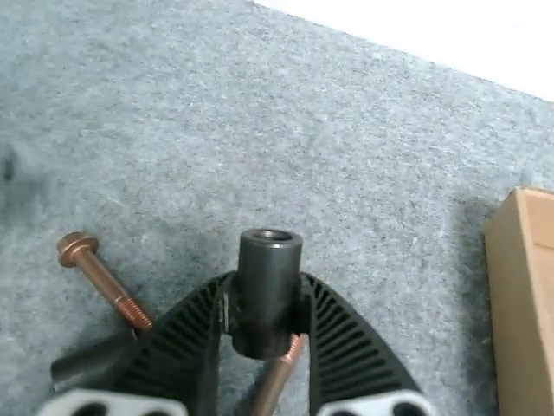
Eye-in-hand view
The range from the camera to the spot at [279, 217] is 24 cm.
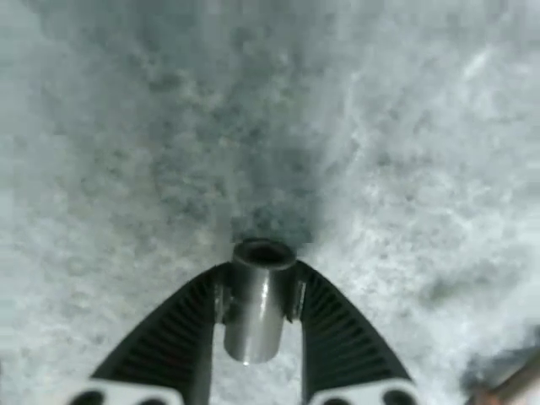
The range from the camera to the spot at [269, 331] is 11 cm.
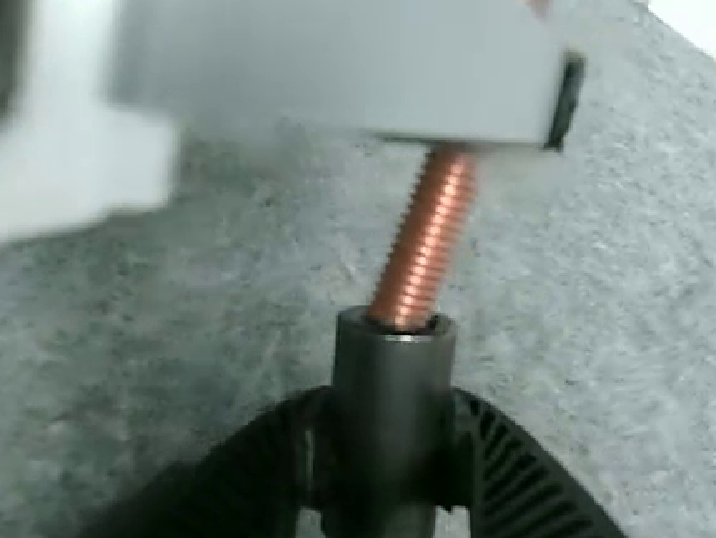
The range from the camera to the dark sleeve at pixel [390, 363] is 11 cm.
